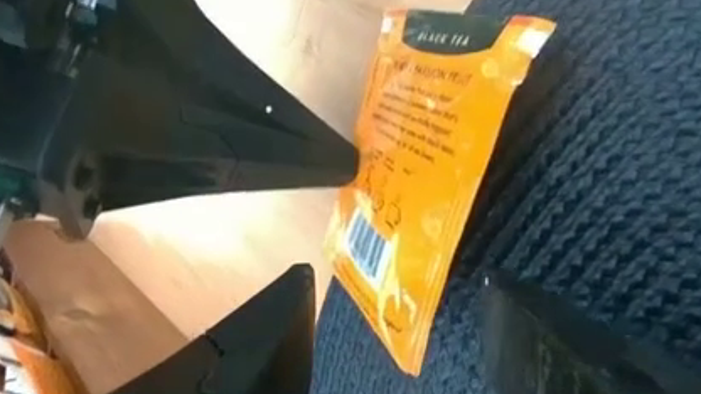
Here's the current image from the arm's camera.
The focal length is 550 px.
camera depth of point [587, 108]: 0.109 m
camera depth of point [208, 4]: 0.236 m
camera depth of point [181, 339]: 0.239 m
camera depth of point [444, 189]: 0.121 m
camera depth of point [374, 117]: 0.154 m
